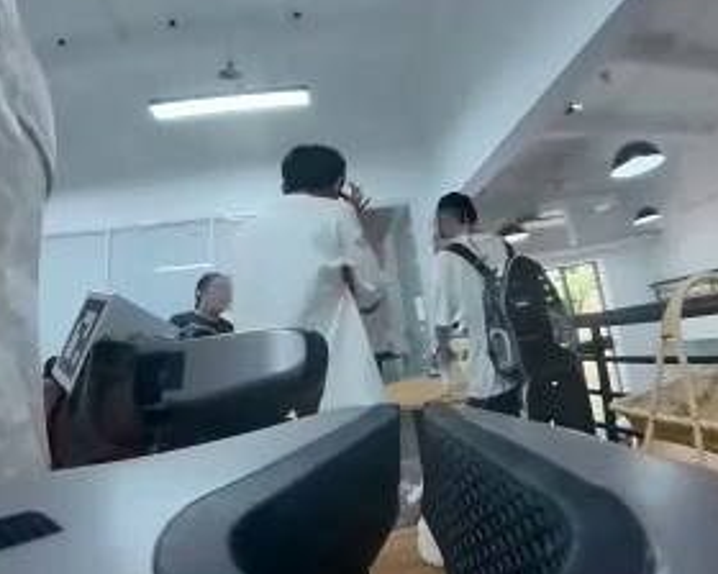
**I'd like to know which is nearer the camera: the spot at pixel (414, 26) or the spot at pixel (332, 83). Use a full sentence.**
In the depth comparison of the spot at pixel (414, 26) and the spot at pixel (332, 83), the closer one is the spot at pixel (414, 26).

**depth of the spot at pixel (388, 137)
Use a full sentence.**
The spot at pixel (388, 137) has a depth from the camera of 382cm.

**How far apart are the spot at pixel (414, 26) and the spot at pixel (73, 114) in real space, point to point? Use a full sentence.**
The vector from the spot at pixel (414, 26) to the spot at pixel (73, 114) has a length of 362cm.

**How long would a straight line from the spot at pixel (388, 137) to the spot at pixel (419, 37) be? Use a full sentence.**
Measured in 3D, the distance from the spot at pixel (388, 137) to the spot at pixel (419, 37) is 107cm.

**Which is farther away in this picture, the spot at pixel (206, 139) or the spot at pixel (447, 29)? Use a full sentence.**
Between the spot at pixel (447, 29) and the spot at pixel (206, 139), the one that lies farther from the camera is the spot at pixel (206, 139).

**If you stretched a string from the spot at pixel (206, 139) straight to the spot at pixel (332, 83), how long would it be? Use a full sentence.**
The Euclidean distance from the spot at pixel (206, 139) to the spot at pixel (332, 83) measures 139cm.

